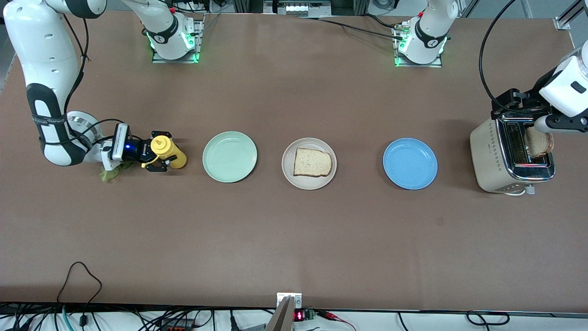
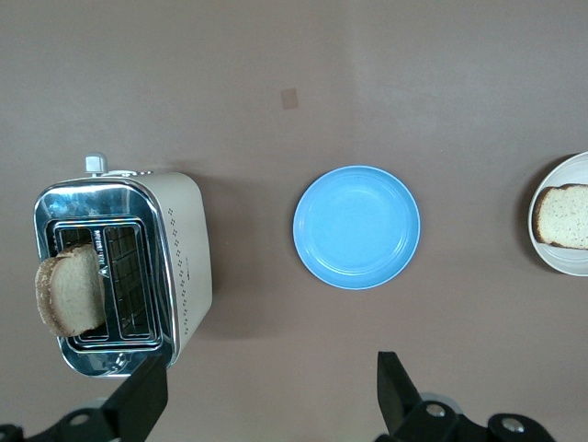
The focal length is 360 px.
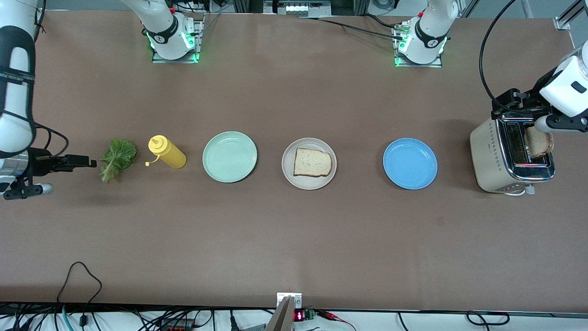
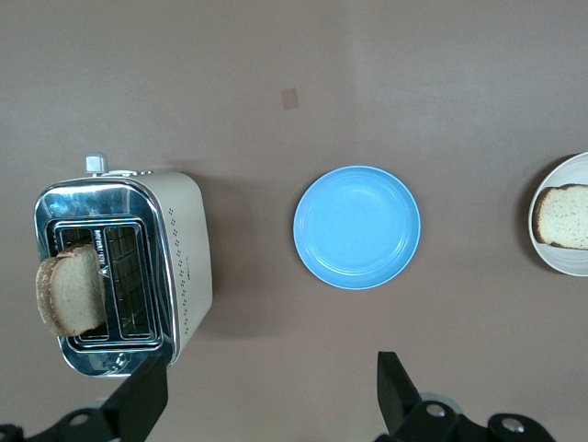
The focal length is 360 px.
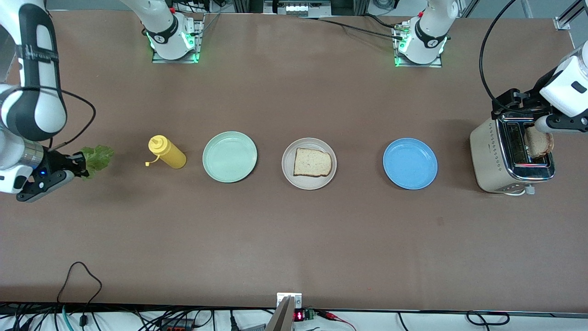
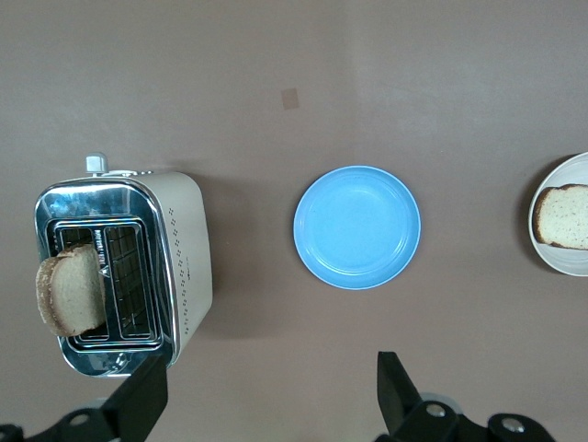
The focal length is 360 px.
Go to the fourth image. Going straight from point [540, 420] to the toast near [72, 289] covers 78.9 centimeters.
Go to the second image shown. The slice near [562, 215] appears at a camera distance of 54.9 centimeters.
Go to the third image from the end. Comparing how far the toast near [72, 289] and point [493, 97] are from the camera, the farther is point [493, 97].
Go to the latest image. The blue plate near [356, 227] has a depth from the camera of 57.4 centimeters.
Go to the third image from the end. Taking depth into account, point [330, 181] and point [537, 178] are 33.1 centimeters apart.
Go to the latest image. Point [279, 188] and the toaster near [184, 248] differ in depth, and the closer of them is the toaster near [184, 248].
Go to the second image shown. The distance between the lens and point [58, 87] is 55.1 centimeters.
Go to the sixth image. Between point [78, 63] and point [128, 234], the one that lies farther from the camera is point [78, 63].
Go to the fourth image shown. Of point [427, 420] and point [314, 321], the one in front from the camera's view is point [427, 420].
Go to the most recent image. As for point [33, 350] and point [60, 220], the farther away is point [33, 350].
